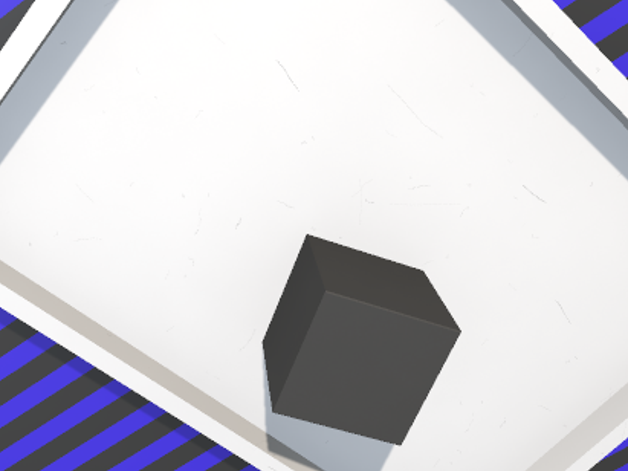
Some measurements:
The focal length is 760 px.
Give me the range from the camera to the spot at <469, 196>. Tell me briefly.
Maybe 24.8 cm.
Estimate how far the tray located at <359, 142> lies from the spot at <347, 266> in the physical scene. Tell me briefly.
Estimated: 3.8 cm.
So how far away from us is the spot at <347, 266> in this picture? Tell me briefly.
Looks like 23.1 cm.
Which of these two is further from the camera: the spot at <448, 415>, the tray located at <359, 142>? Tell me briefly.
The more distant is the spot at <448, 415>.
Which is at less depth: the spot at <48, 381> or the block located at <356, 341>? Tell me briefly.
The block located at <356, 341>, it seems.
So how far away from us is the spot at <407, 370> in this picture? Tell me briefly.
That's 22.0 cm.
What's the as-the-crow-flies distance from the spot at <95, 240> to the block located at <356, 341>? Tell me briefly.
Estimated: 8.8 cm.
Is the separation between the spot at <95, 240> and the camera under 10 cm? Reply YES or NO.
NO
